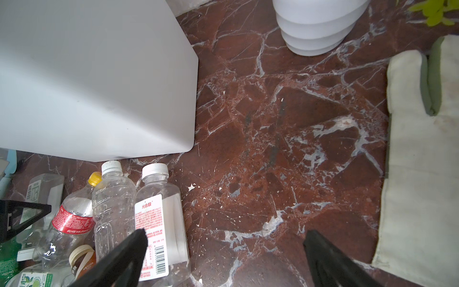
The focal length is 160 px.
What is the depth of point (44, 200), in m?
0.36
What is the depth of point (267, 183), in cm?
22.6
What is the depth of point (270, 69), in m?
0.27
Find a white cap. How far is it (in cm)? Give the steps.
Pixel: (152, 168)
Edges: (142, 171), (167, 168)
Apparent span = √((167 - 142)² + (171 - 168)²) = 25 px
Physical span ≈ 3.8 cm
Depth = focal length × physical span / apparent span = 160 × 3.8 / 25 = 24.3 cm
